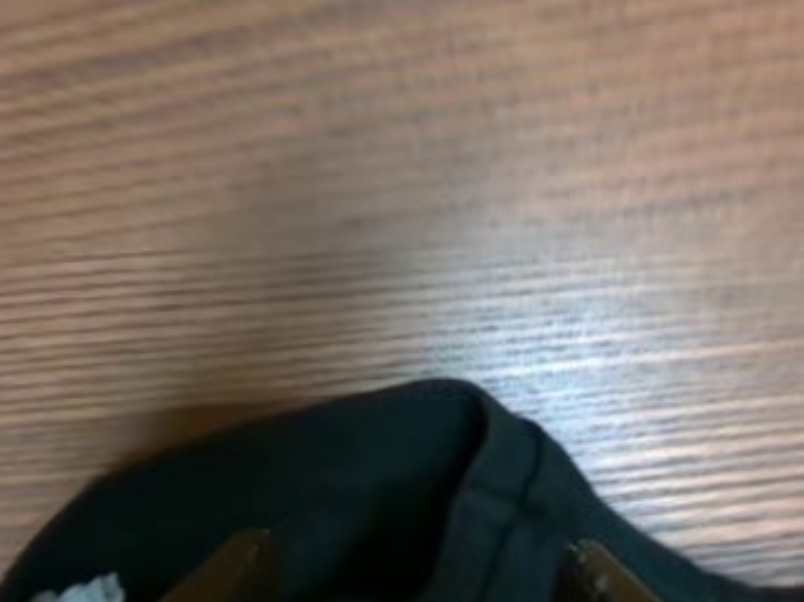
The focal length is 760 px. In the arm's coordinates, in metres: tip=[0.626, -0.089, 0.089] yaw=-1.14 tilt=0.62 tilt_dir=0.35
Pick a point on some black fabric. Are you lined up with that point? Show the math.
Black fabric: pixel (423, 500)
Where the gripper would land, going straight down: (397, 500)
Gap right in the picture ≈ 0.005 m
Gap up in the picture ≈ 0.000 m
Picture right, in the arm's axes = (cos(yaw), sin(yaw)) = (cos(-1.14), sin(-1.14)) = (0.418, -0.909)
Picture up, in the arm's axes = (-sin(yaw), cos(yaw)) = (0.909, 0.418)
Move = gap right × picture right + gap up × picture up = 0.005 × (0.418, -0.909) + 0.000 × (0.909, 0.418) = (0.002, -0.005) m
Target = tip + move = (0.626, -0.089) + (0.002, -0.005) = (0.628, -0.094) m
Length of the move = √(0.002² + (-0.005)²) = 0.005 m
Lined up (within 0.02 m)? 0.005 < 0.02, so yes
